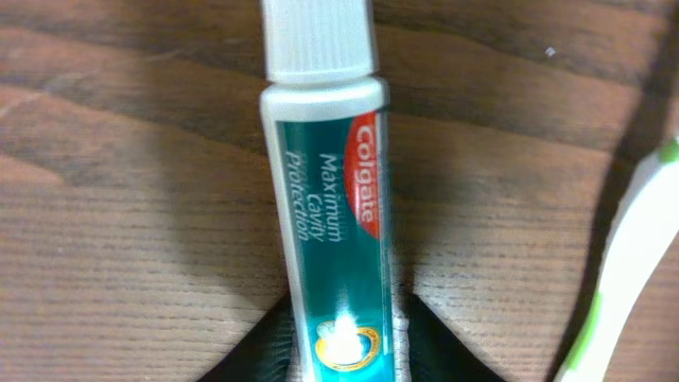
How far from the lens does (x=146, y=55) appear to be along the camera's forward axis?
0.227 feet

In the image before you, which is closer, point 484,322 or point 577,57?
point 577,57

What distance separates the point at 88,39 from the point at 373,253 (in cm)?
7.1

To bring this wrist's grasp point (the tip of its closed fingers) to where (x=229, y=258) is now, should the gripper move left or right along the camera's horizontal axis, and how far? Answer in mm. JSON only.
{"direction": "left", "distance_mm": 28}

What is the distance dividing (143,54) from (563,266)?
11.4 centimetres

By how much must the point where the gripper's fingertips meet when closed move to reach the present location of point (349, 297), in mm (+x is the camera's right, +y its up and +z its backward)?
(3, 11, 22)

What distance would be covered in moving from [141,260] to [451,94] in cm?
8.6

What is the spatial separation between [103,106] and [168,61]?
0.059 ft

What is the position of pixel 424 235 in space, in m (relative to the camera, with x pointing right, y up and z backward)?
(0.021, -0.011, -0.088)

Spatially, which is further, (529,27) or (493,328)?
(493,328)

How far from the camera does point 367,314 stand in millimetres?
76

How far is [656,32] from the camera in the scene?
0.232 feet

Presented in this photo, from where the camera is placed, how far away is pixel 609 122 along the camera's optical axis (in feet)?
0.26

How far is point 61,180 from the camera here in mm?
79

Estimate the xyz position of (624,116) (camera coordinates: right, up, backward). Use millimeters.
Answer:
(64, 17, -77)

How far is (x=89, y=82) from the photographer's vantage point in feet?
0.23

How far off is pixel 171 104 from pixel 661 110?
109mm

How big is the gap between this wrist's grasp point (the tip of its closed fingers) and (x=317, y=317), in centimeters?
2.1

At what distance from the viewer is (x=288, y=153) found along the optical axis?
0.06m

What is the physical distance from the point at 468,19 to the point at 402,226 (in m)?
0.05

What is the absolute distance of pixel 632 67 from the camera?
7.3cm

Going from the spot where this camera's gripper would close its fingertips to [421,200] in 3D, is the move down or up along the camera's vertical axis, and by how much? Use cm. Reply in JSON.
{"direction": "up", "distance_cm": 3.2}

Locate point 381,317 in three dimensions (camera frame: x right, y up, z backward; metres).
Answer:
(0.009, -0.029, -0.078)

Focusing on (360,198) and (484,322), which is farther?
(484,322)

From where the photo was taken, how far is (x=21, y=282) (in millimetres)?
89
